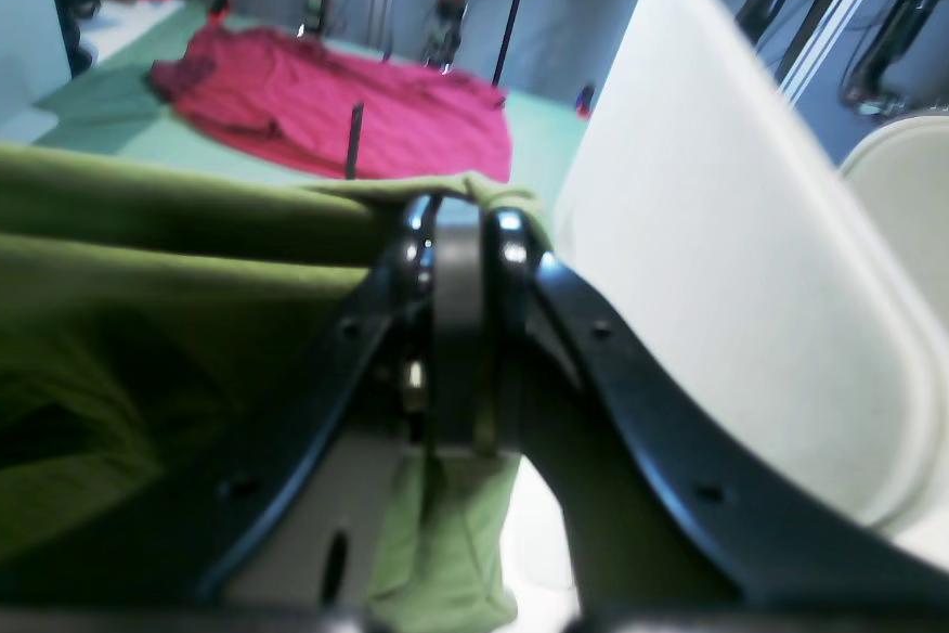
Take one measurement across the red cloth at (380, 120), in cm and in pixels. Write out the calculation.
Physical size ≈ 70.3 cm
Edges: (153, 70), (510, 150)
Size in pixels = sqrt((510 - 153)^2 + (150 - 70)^2) = 366 px
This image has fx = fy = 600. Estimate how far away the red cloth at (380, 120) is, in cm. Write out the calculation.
Distance from the camera = focal length * physical size / size in pixels = 600 * 70.3 / 366 = 115.2 cm
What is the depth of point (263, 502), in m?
0.056
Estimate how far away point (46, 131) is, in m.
0.935
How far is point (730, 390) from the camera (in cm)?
43.4
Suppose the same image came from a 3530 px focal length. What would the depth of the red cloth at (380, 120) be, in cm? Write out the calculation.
Distance from the camera = focal length * physical size / size in pixels = 3530 * 70.3 / 366 = 678.0 cm
